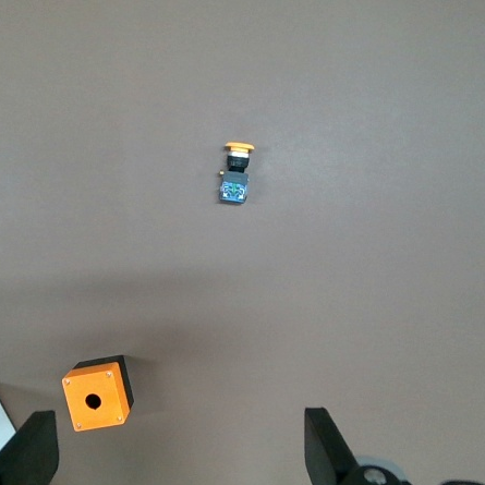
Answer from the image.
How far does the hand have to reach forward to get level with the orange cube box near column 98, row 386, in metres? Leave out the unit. 0.385
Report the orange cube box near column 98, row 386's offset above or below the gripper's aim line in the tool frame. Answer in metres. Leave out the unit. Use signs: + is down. 0.150
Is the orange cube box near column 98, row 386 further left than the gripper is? Yes
